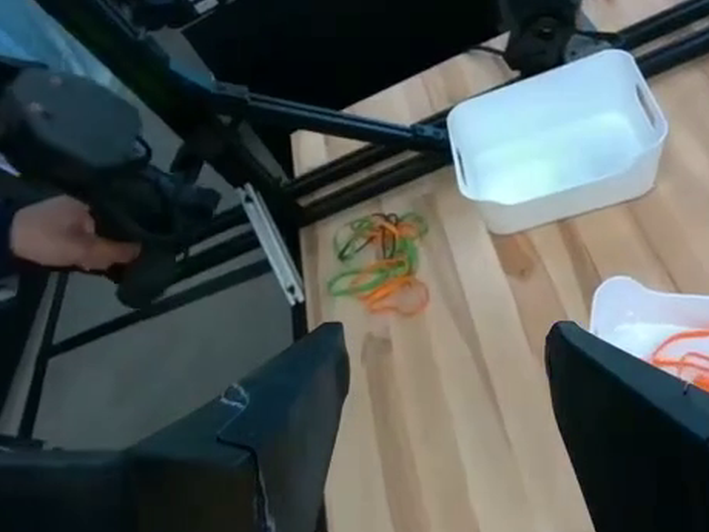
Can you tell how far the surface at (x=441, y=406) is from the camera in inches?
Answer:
Roughly 18.7 in.
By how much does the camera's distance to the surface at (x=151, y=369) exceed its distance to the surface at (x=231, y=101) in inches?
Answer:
Roughly 53.2 in.
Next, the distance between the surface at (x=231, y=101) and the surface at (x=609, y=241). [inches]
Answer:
Roughly 15.7 in.
